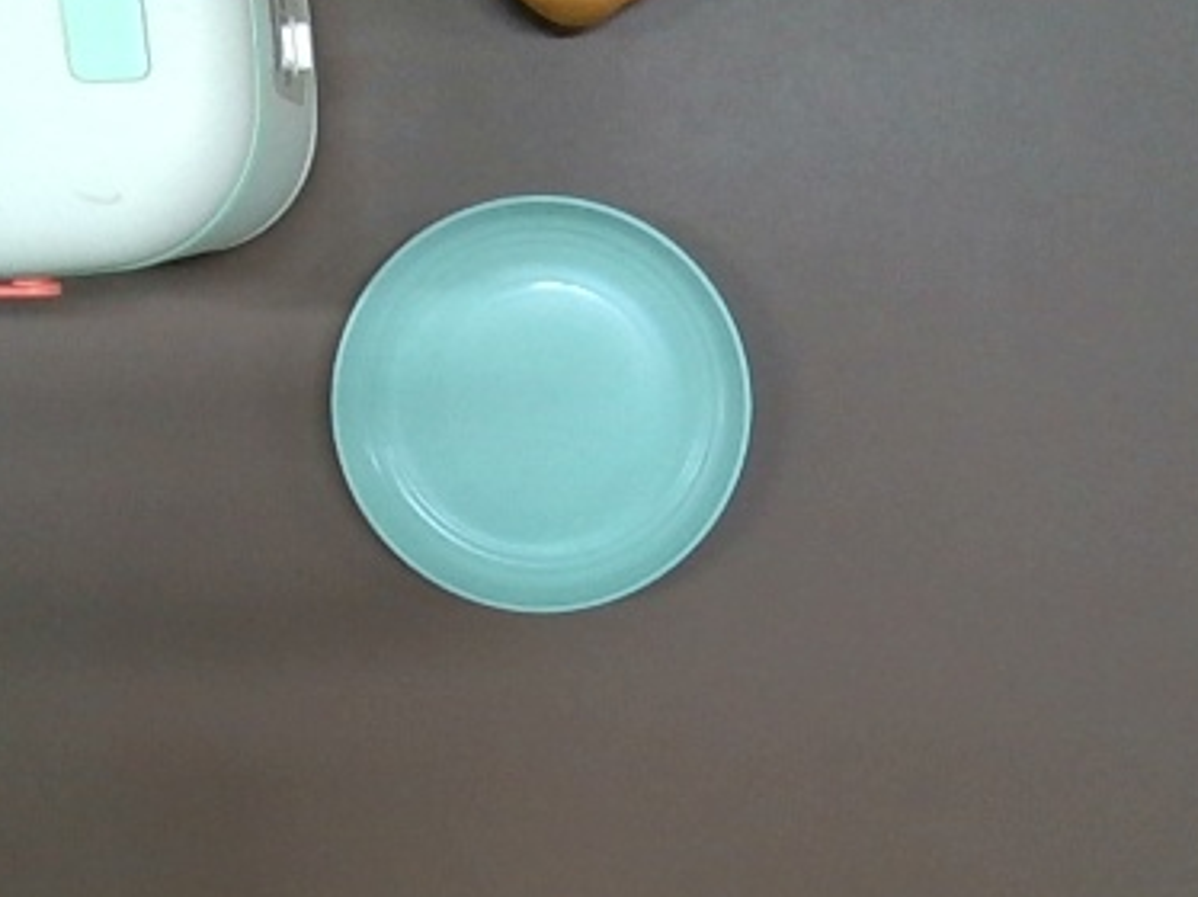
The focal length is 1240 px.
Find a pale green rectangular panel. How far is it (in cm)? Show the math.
Position in the image: (100, 4)
Edge pixels: (62, 9), (141, 0)
Apparent size = sqrt((141 - 62)^2 + (9 - 0)^2) = 80 px
Actual size: about 2.5 cm
Distance from the camera = focal length * actual size / apparent size = 1240 * 2.5 / 80 = 38.8 cm
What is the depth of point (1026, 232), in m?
0.58
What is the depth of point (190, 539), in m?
0.62
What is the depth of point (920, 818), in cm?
66.3
